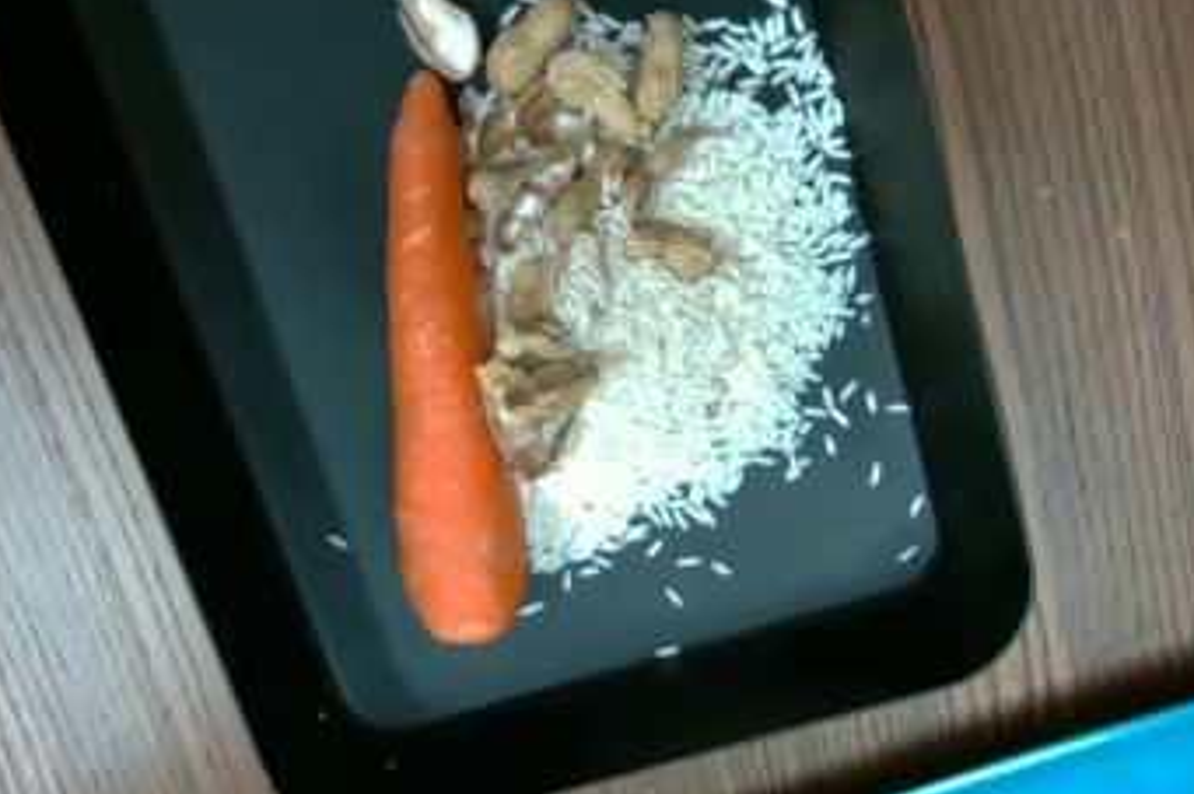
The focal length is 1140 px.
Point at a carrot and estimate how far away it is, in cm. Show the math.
Position in the image: (456, 512)
Edges: (419, 75), (470, 643)
Size in pixels = √((470 − 419)² + (643 − 75)²) = 570 px
True size ≈ 13.4 cm
Distance from the camera = focal length × true size ÷ size in pixels = 1140 × 13.4 ÷ 570 = 26.8 cm
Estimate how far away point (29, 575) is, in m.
0.305
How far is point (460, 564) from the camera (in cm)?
27.0
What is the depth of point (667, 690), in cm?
30.0
